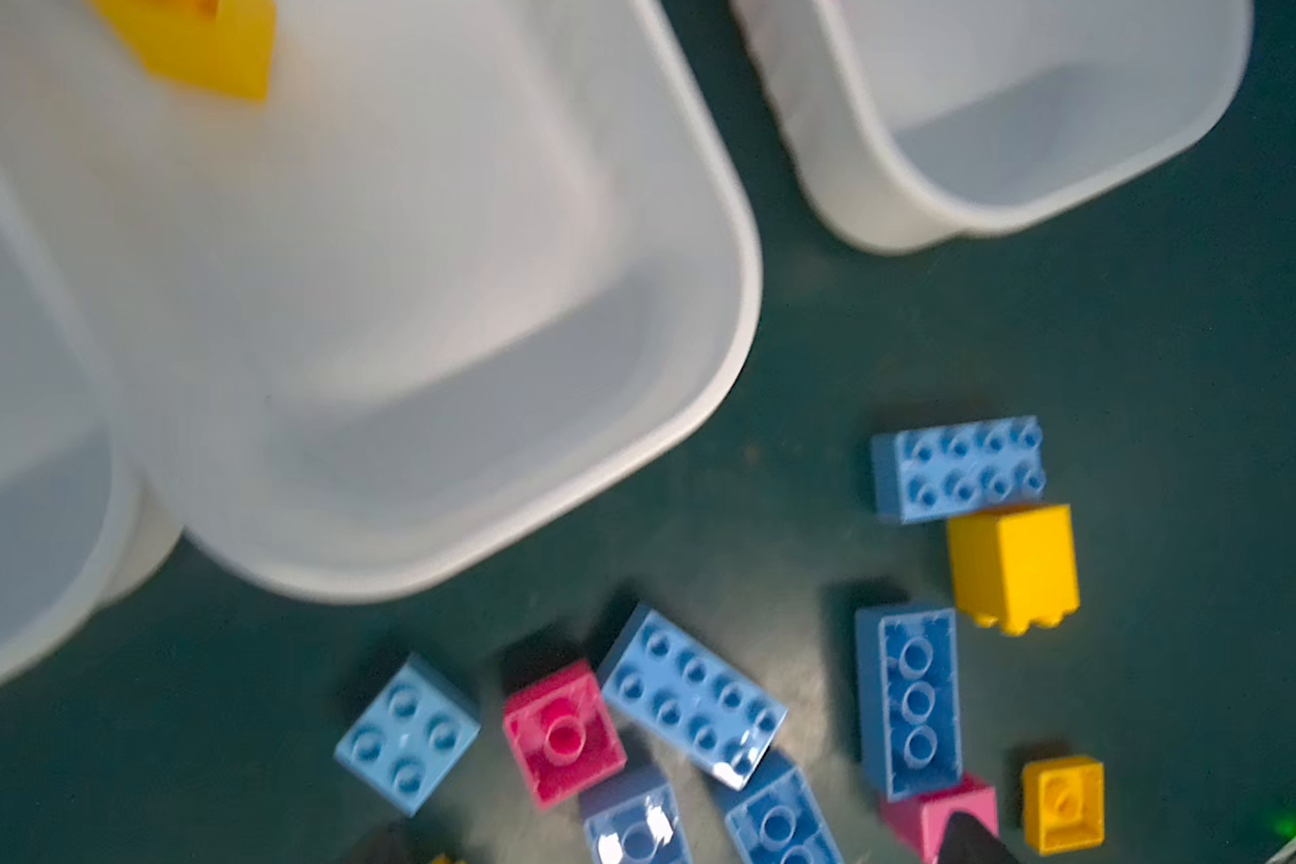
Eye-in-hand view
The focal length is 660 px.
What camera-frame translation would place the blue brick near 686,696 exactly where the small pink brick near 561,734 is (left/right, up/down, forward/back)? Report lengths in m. Left 0.042 m; down 0.010 m; back 0.006 m
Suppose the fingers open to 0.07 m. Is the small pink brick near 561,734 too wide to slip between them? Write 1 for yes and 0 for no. 0
